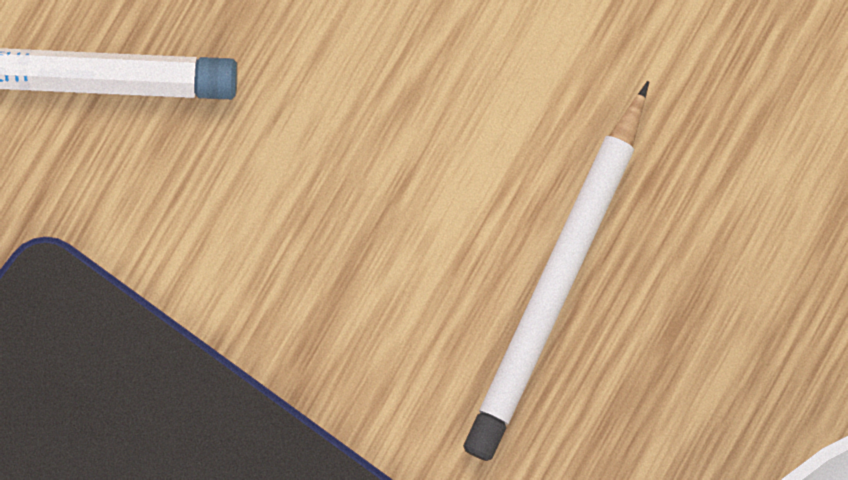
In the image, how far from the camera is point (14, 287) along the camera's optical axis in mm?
894

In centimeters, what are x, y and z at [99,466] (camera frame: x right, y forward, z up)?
(-8.3, 88.5, -5.8)

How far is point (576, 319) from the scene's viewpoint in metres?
0.90

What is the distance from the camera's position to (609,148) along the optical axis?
0.90 meters

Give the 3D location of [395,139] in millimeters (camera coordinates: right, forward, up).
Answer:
(-8, 909, 26)

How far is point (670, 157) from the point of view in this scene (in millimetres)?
908

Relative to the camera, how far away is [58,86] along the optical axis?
905 mm

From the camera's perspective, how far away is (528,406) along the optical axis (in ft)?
2.94

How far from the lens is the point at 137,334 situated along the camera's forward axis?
891 mm

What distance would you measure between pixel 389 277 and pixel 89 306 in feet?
0.26

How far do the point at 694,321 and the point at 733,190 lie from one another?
0.04 meters

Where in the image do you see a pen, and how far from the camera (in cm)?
[554, 284], 89.3 cm

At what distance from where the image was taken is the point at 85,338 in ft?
2.92
